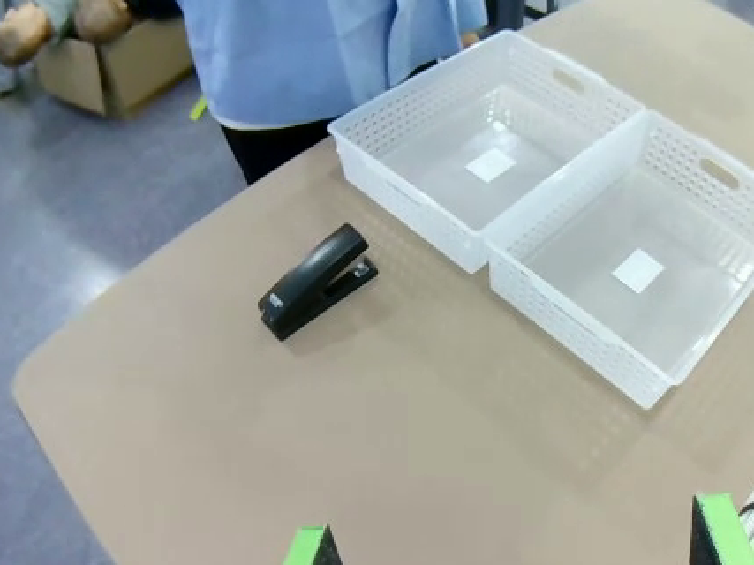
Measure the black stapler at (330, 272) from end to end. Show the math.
Actual size ≈ 11.6 cm
Edges: (267, 324), (366, 244)
Apparent size = √((366 - 267)² + (324 - 244)²) = 127 px
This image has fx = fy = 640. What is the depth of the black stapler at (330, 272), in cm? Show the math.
Distance from the camera = focal length · actual size / apparent size = 640 · 11.6 / 127 = 58.5 cm
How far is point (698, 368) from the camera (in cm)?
59.2
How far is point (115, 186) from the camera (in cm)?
189.6
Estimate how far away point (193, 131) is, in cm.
203.1
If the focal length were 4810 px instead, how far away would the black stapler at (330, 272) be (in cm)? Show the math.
Distance from the camera = focal length · actual size / apparent size = 4810 · 11.6 / 127 = 439.3 cm
